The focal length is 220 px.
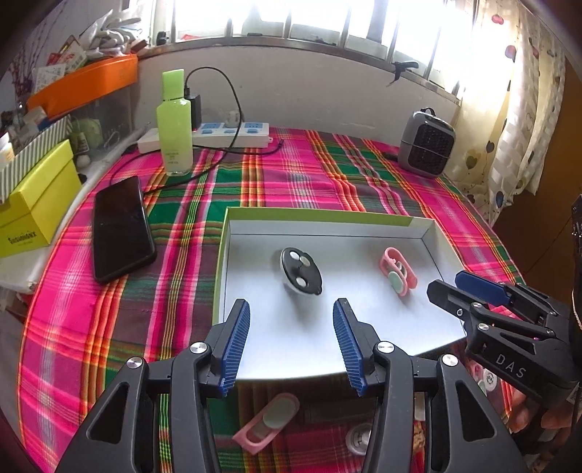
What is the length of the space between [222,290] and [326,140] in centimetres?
40.4

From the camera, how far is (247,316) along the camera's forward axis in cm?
11.5

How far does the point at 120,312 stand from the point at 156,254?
0.07 metres

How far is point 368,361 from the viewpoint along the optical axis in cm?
7.1

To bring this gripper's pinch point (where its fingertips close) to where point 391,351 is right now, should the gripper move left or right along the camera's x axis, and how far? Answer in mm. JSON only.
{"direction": "right", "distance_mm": 39}

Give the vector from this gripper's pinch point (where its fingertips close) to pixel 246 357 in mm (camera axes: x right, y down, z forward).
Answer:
(-32, 45, 16)

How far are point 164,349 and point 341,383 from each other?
0.14 m

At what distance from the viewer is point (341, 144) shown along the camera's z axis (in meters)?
0.44

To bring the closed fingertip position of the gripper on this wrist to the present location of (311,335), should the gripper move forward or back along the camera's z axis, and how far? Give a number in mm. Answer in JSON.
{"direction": "forward", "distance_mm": 34}

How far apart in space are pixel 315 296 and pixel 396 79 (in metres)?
0.61

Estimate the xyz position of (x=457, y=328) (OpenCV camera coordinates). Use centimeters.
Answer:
(17.7, 8.5, 17.8)

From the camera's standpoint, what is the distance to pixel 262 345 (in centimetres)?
15.4

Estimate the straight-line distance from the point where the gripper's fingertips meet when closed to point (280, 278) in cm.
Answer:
6.6

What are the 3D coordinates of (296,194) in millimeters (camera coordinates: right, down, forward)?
(7, -68, 283)

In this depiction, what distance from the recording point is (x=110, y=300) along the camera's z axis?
15.3 cm

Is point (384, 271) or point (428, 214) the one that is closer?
point (384, 271)

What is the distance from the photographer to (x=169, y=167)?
272 millimetres

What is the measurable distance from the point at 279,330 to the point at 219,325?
0.08m

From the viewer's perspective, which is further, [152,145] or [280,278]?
[152,145]

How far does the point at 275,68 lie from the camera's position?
1.348 ft

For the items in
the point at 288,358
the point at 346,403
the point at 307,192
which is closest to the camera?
the point at 346,403

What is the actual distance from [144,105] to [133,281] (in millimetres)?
516

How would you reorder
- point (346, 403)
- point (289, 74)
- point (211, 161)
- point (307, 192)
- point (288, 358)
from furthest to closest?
1. point (289, 74)
2. point (211, 161)
3. point (307, 192)
4. point (288, 358)
5. point (346, 403)

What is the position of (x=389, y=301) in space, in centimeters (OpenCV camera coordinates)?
(9.4, 5.1, 19.4)

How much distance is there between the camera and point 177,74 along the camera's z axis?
0.617 feet

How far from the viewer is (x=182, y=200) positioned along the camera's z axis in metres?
0.25

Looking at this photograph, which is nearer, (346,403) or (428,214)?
(346,403)
